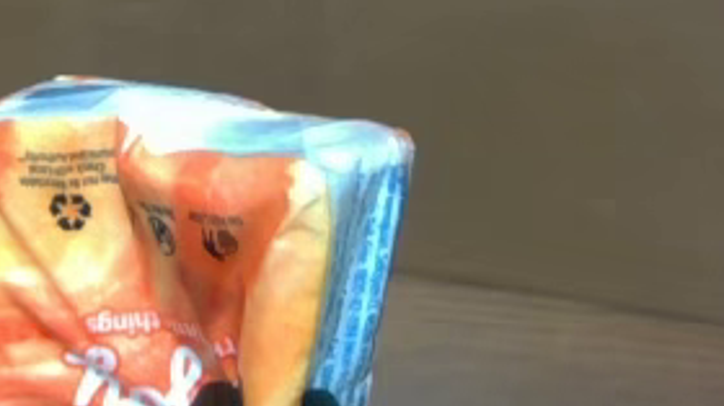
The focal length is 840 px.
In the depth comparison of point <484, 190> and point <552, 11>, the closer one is point <552, 11>.
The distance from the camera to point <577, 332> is 0.62 m.
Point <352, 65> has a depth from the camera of 0.45 m.
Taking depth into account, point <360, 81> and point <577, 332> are 0.27 m apart.
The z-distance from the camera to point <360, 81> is 0.46 m.
